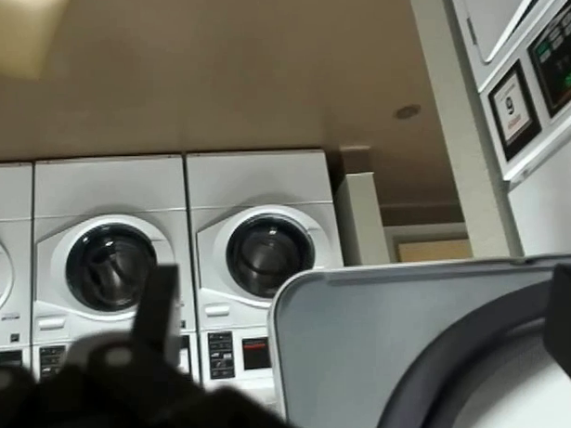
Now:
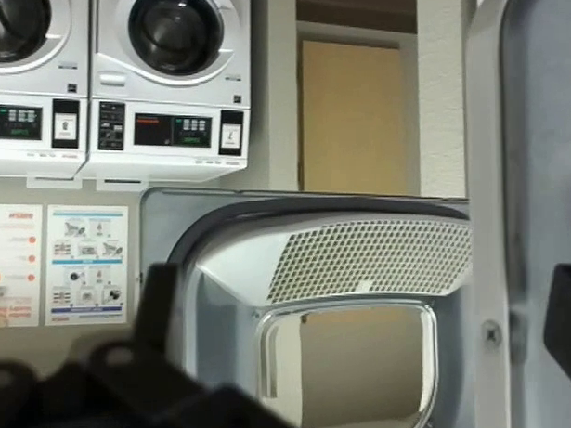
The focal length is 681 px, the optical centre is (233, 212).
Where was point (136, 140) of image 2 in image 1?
[246, 365]
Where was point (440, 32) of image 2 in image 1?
[488, 231]
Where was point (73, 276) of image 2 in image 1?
out of view
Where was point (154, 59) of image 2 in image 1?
[256, 285]
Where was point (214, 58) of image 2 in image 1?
hidden
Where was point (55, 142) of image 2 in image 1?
hidden
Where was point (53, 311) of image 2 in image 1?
out of view
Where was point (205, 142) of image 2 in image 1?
hidden
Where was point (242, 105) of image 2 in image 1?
hidden
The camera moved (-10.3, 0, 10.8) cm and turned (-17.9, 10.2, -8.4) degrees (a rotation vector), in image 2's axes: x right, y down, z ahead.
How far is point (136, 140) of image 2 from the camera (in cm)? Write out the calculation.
Match in image 1: (246, 365)
Lens distortion: small
With the camera's turn undone = (246, 365) rotated by (17.9, -10.2, 8.4) degrees = (117, 142)
Disparity in x = 117 − 136 = -19 px
Pixels from centre = 117 − 233 = -116 px
Depth = (focal length × move right − pixels from centre × move ahead) ÷ disparity = (681 × (-10.3) − (-116) × 10.8) ÷ (-19) = (-7014.3 − (-1252.8)) ÷ (-19) = -5761.5 ÷ (-19) = 303.2 cm
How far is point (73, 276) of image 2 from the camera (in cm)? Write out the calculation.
Match in image 1: out of view, so can't triangulate
Depth ≈ 324.0 cm
